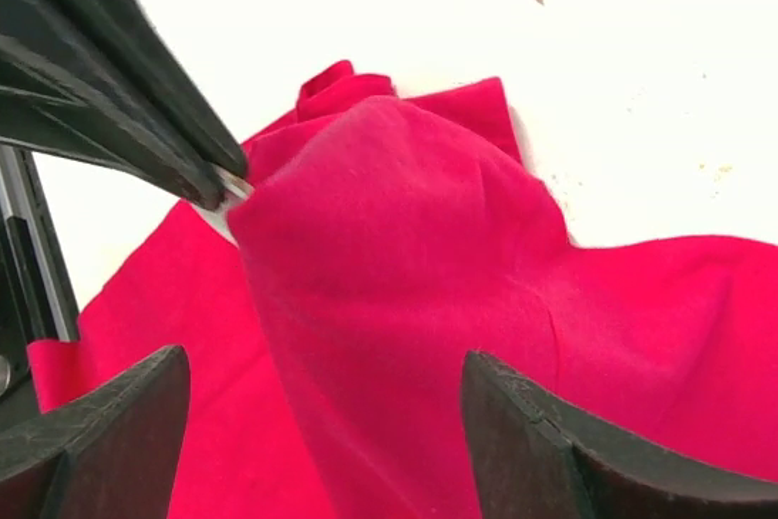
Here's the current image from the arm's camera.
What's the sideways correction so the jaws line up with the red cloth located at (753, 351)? Right 0.162 meters
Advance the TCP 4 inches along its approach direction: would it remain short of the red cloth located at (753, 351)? No
